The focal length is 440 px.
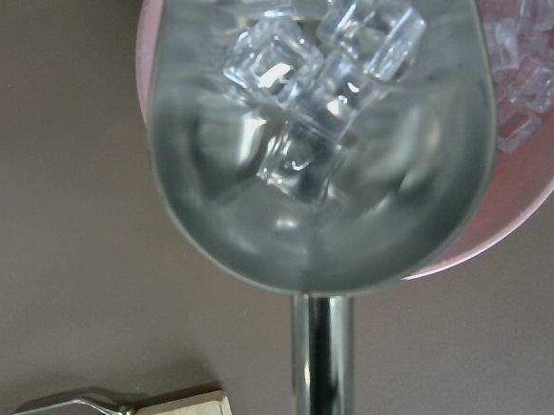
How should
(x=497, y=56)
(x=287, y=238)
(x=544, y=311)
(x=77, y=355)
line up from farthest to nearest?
1. (x=77, y=355)
2. (x=544, y=311)
3. (x=497, y=56)
4. (x=287, y=238)

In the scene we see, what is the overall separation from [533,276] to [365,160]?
0.21 metres

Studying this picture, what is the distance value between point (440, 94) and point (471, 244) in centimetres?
8.7

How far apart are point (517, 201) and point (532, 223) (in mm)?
102

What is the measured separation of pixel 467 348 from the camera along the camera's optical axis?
0.28 meters

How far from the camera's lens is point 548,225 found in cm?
27.5

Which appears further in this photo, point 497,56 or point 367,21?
point 497,56

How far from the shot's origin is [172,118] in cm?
12.5

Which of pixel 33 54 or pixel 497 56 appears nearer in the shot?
pixel 497 56

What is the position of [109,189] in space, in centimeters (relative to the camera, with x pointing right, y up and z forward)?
(-11.3, 1.2, 29.9)

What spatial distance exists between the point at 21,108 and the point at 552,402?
39.8cm

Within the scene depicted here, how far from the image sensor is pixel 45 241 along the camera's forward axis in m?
0.30

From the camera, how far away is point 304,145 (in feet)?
0.42

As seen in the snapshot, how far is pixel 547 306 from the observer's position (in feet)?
0.90

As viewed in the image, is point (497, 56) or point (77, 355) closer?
point (497, 56)

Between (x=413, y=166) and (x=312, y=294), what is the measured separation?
0.05 m

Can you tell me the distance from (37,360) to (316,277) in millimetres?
268

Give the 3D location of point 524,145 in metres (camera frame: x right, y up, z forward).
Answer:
(0.118, 0.030, 0.207)

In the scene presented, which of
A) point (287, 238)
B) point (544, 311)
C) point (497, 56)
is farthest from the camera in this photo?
point (544, 311)

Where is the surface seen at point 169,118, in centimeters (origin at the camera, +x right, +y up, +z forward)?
(-3.0, 2.5, 12.5)

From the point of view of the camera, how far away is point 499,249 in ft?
0.91

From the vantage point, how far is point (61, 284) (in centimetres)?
30.1

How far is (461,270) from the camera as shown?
0.916 ft
